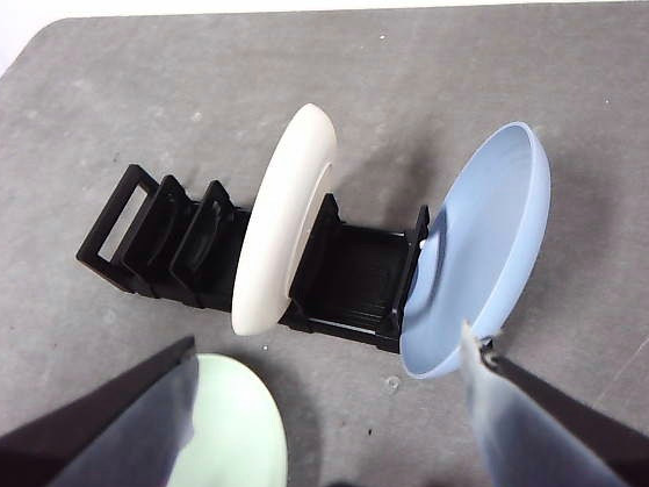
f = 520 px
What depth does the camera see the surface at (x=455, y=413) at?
approx. 42.2 cm
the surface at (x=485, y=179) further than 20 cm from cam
yes
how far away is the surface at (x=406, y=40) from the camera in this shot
approx. 65.7 cm
